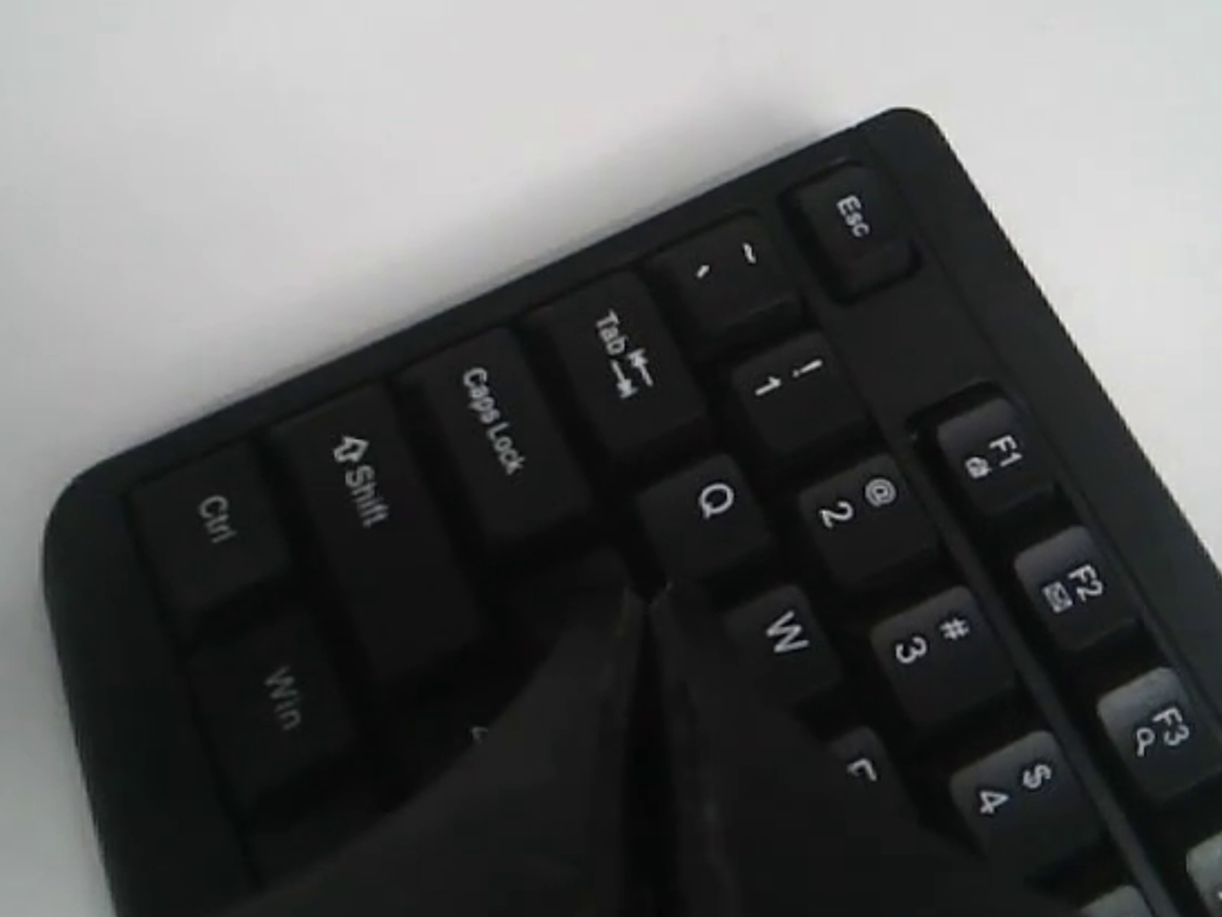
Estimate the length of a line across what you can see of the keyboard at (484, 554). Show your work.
Real size ≈ 15.0 cm
Edges: (45, 554), (1205, 554)
Apparent size = 1205 - 45 = 1160 px
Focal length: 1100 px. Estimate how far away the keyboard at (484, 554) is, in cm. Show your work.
Distance from the camera = focal length * real size / apparent size = 1100 * 15.0 / 1160 = 14.2 cm
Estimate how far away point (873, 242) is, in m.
0.151
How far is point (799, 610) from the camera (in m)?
0.137
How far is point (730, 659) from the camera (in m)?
0.097
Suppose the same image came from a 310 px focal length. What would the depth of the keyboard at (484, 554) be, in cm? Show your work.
Distance from the camera = focal length * real size / apparent size = 310 * 15.0 / 1160 = 4.0 cm
